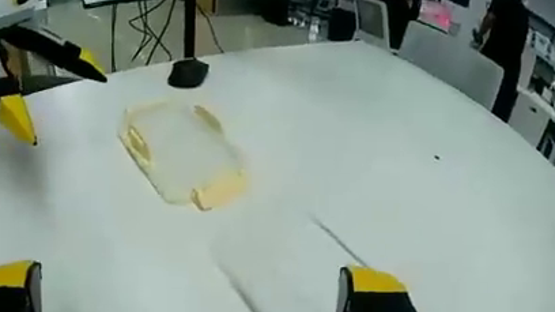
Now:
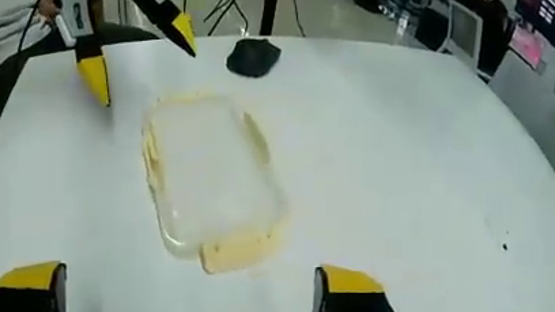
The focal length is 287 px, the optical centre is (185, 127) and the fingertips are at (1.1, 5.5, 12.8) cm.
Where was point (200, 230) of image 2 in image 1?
[187, 185]
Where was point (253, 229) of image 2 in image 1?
[228, 174]
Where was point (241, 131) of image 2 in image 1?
[195, 118]
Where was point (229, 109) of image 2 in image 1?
[182, 108]
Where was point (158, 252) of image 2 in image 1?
[161, 205]
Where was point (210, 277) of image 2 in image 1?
[204, 212]
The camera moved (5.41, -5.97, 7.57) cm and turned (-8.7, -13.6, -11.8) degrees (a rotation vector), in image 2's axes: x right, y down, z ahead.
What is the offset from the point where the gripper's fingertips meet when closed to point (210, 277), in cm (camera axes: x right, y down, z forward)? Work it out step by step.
Match in image 1: (204, 212)
Lens distortion: too large to triangulate
Depth ≈ 18.7 cm
Right of the camera ≈ 1.8 cm
Down from the camera ≈ 10.8 cm
From the fingertips = (right, down, depth) - fingertips = (1.8, 10.8, 18.7) - (1.1, 5.5, 12.8) = (0.7, 5.3, 5.9) cm
Between the fingers? no
